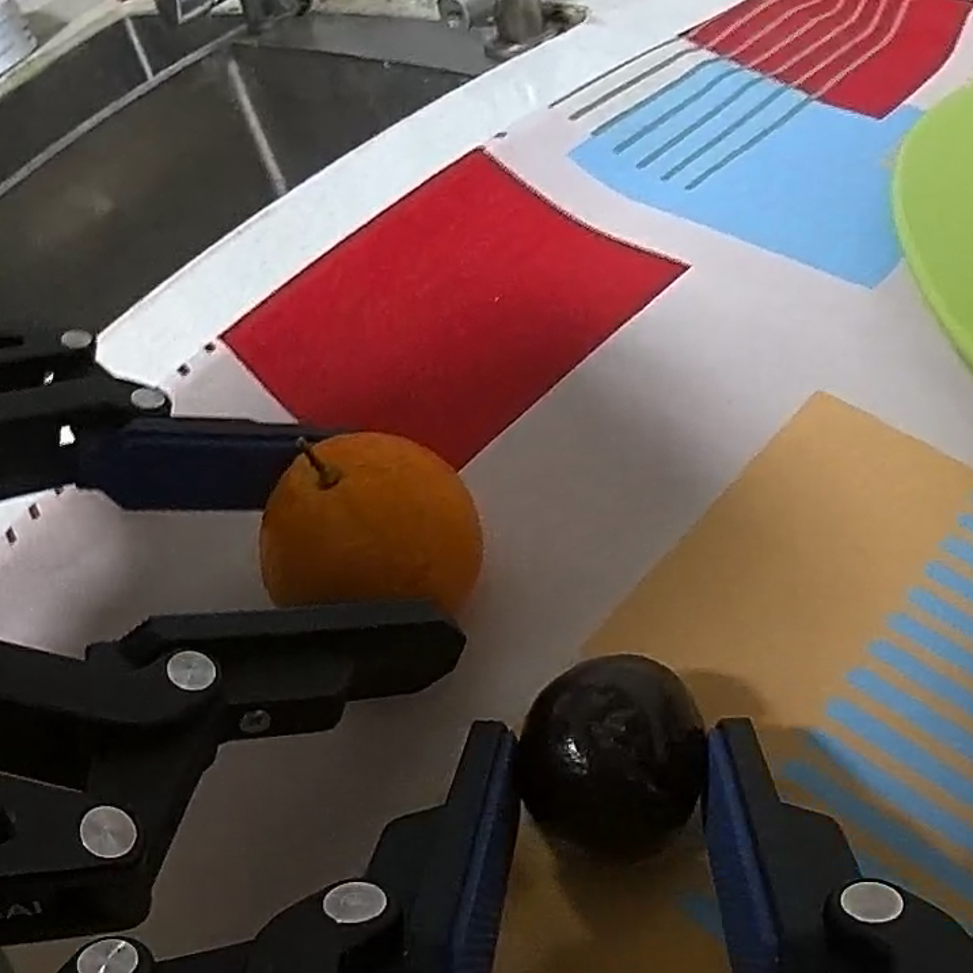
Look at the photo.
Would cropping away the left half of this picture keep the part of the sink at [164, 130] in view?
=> no
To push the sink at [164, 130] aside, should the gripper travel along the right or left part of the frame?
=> left
